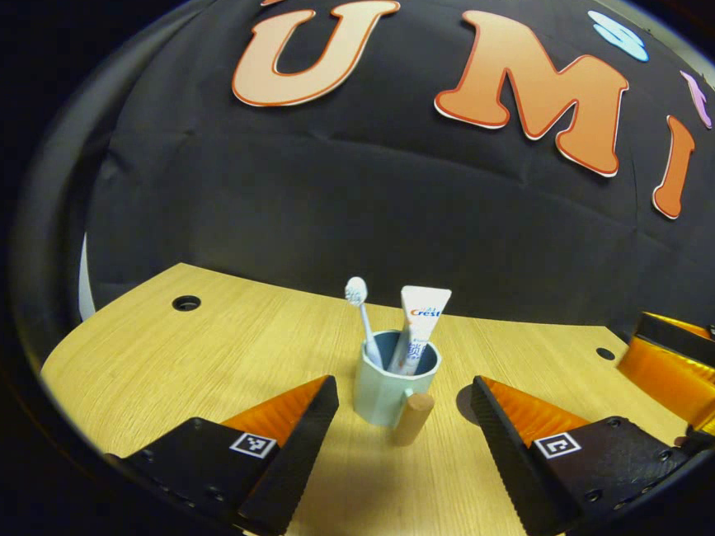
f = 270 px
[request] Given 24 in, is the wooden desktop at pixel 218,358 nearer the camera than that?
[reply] Yep
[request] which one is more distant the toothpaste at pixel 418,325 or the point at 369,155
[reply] The point at 369,155
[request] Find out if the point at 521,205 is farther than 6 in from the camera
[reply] Yep
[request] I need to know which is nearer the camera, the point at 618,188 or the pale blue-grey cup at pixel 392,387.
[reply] The pale blue-grey cup at pixel 392,387
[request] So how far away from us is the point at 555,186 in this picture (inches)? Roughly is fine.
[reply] 13 in
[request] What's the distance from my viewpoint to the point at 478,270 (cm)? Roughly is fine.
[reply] 45 cm
